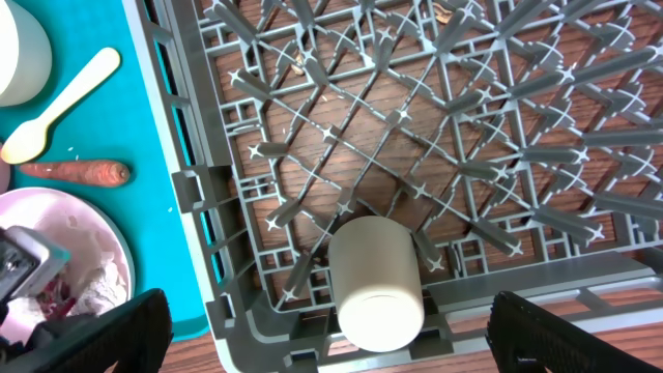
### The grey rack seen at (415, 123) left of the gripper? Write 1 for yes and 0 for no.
0

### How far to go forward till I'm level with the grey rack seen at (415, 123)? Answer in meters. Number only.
0.230

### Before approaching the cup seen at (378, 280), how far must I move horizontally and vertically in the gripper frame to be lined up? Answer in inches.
right: 1.3 / down: 3.1

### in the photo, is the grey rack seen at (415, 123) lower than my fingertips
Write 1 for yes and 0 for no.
0

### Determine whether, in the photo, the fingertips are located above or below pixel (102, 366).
above

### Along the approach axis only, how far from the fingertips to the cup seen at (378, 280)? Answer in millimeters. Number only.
104

